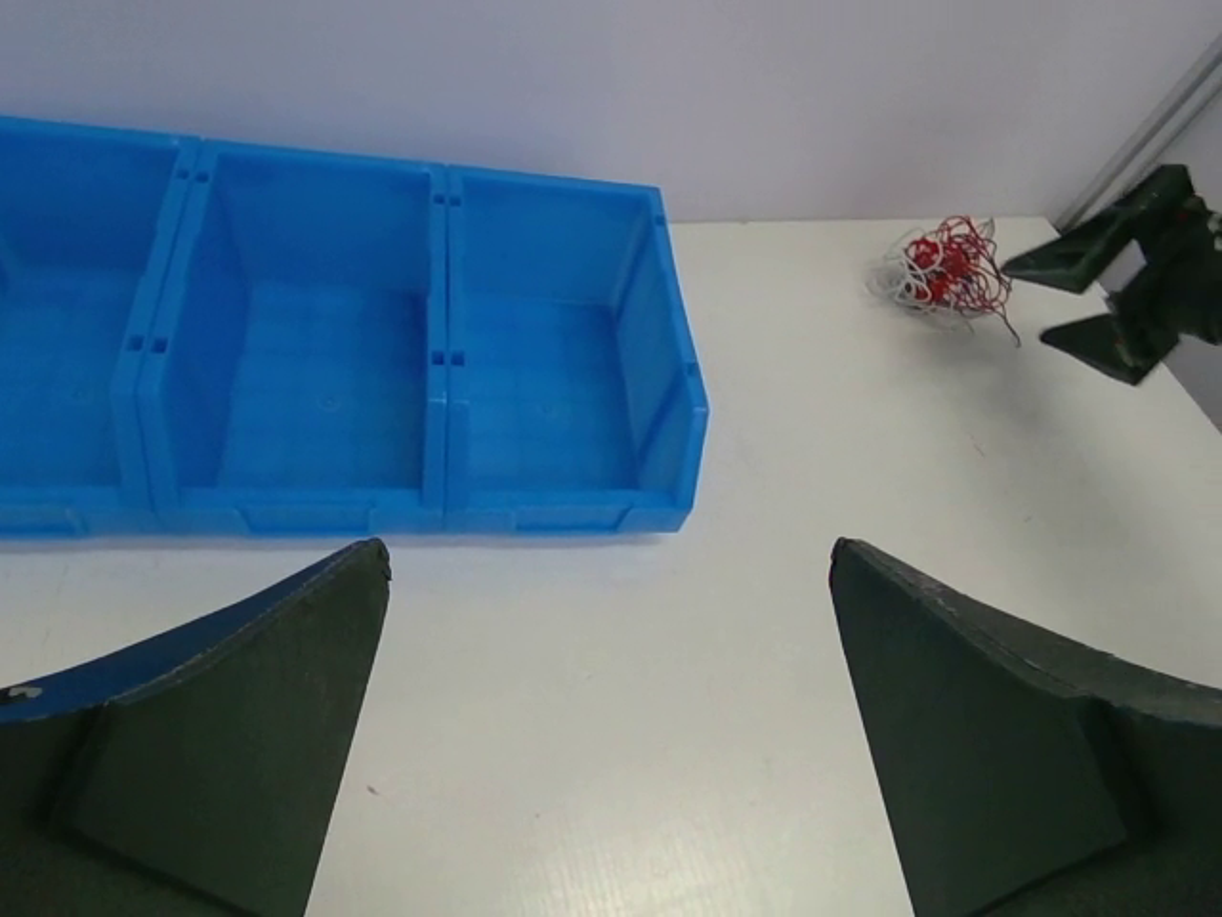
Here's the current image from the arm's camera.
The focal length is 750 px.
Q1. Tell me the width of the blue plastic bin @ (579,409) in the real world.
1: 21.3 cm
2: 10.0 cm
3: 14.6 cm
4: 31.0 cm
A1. 3

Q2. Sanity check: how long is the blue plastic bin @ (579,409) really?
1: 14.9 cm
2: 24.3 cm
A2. 2

